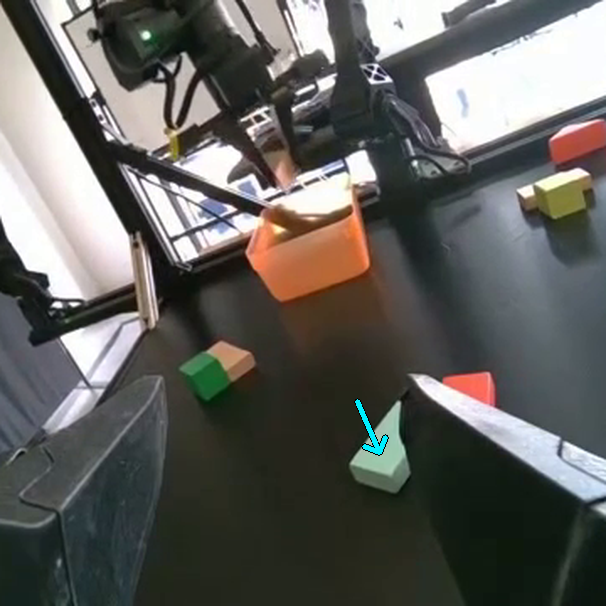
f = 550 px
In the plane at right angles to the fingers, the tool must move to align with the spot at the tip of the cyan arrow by 0.07 meters to the right and 0.14 meters down.
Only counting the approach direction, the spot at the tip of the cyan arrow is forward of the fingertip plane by 0.18 meters.
